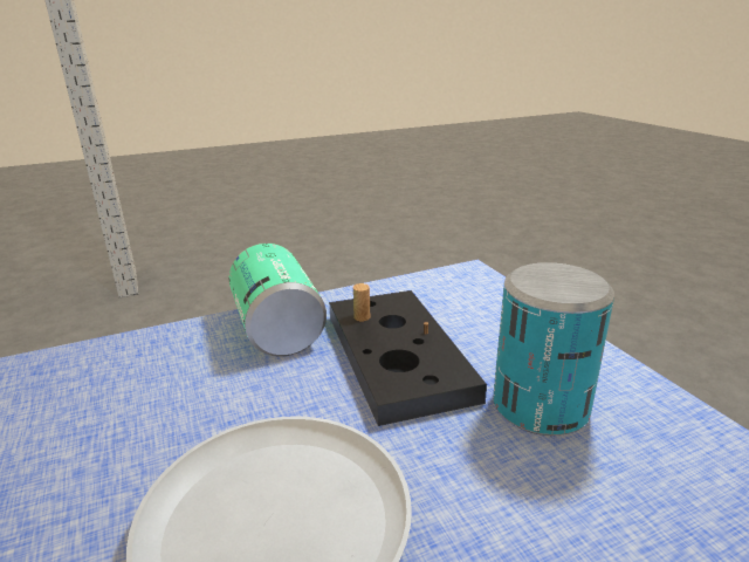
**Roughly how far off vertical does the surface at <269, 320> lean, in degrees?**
0

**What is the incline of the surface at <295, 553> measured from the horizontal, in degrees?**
0

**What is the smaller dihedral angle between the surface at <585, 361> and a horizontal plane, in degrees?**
90

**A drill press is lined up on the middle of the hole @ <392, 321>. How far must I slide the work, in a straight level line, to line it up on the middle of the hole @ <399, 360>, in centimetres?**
7

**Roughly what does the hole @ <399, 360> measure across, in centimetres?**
3

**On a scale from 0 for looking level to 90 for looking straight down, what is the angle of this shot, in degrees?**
26

